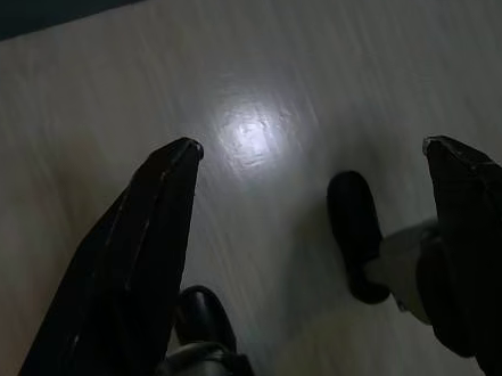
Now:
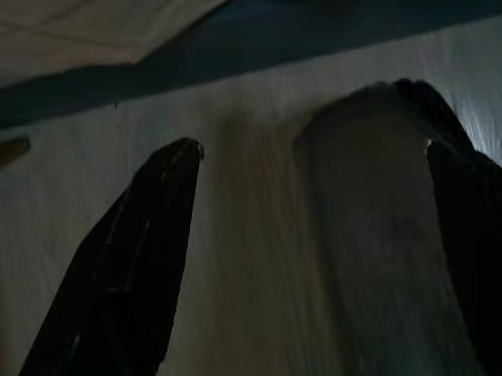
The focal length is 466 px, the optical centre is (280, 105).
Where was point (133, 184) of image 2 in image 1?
on the gripper
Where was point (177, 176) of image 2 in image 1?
on the gripper
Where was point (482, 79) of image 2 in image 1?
[164, 20]
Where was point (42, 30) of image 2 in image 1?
out of view
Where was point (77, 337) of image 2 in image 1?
on the gripper
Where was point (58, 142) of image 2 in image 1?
out of view
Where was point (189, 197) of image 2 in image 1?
on the gripper
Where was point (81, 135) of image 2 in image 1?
out of view
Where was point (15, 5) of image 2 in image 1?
out of view
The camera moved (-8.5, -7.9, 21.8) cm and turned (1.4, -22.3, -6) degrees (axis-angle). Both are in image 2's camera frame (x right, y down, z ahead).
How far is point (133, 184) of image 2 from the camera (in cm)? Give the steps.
In image 1: it moves with the camera, so can't triangulate
Estimated depth ≈ 8.6 cm
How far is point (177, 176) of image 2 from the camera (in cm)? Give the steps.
In image 1: it moves with the camera, so can't triangulate
Estimated depth ≈ 9.3 cm
